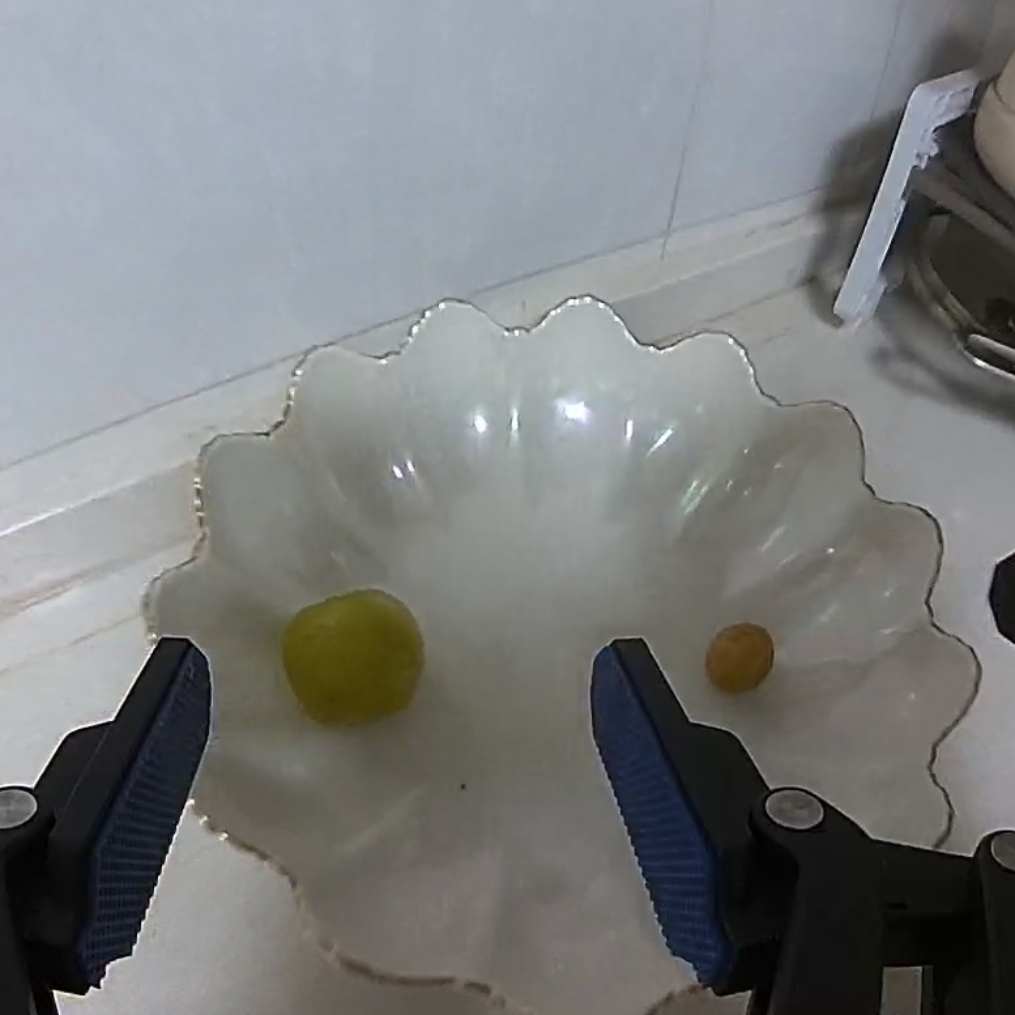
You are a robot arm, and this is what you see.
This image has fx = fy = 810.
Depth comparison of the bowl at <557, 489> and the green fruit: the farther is the bowl.
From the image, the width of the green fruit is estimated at 48 millimetres.
